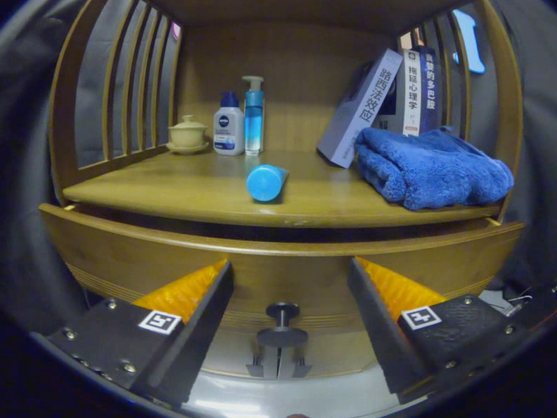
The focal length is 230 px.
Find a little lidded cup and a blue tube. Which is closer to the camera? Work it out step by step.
Little lidded cup: at (187, 134), depth ≈ 41.0 cm
Blue tube: at (266, 182), depth ≈ 19.8 cm
Comparison: 19.8 < 41.0
Answer: blue tube
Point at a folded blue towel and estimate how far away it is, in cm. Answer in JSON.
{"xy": [433, 169], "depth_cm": 18.6}
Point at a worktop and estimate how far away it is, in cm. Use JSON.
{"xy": [202, 186], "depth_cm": 24.2}
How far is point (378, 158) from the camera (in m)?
0.243
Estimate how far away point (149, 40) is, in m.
0.288
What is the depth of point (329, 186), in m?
0.268
